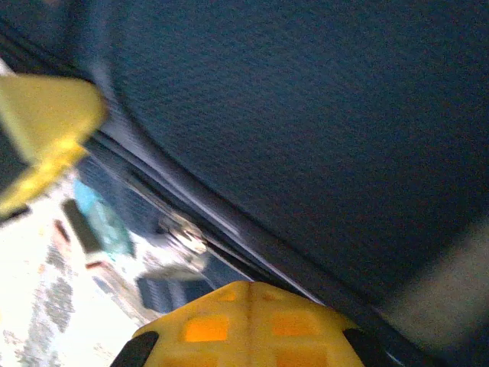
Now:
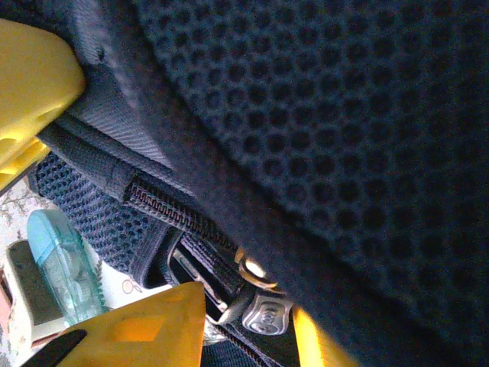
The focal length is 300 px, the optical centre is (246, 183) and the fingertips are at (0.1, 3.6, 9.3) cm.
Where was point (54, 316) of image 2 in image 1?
[97, 249]
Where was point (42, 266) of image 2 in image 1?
[85, 214]
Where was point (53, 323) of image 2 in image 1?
[97, 253]
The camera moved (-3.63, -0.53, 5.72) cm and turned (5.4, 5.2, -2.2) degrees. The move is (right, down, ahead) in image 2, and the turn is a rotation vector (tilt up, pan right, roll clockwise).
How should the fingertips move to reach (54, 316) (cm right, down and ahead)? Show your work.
In image 1: (97, 249)
Lens distortion: small
Without the rotation = (97, 249) rotated by (-5.4, -5.2, 2.2) degrees = (54, 277)
Disparity in y = 277 - 316 = -39 px
Pixels from centre = 277 - 183 = 94 px
Depth = (focal length * move down - pixels from centre * move ahead) / disparity = (300 * (-0.53) - 94 * 5.72) / (-39) = (-159 - 537.68) / (-39) = -696.68 / (-39) = 17.9 cm
Right of the camera ≈ -11.7 cm
Down from the camera ≈ 8.1 cm
From the fingertips = (right, down, depth) - fingertips = (-11.7, 8.1, 17.9) - (0.1, 3.6, 9.3) = (-11.8, 4.5, 8.6) cm
Between the fingers? no
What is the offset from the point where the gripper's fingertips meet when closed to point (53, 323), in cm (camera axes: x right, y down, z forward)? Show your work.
In image 1: (97, 253)
Lens distortion: small
Without the rotation = (97, 253) rotated by (-5.4, -5.2, 2.2) degrees = (53, 281)
Disparity in y = 281 - 323 = -42 px
Pixels from centre = 281 - 183 = 98 px
Depth = (focal length * move down - pixels from centre * move ahead) / disparity = (300 * (-0.53) - 98 * 5.72) / (-42) = (-159 - 560.56) / (-42) = -719.56 / (-42) = 17.1 cm
Right of the camera ≈ -11.2 cm
Down from the camera ≈ 8.1 cm
From the fingertips = (right, down, depth) - fingertips = (-11.2, 8.1, 17.1) - (0.1, 3.6, 9.3) = (-11.3, 4.5, 7.8) cm
Between the fingers? no
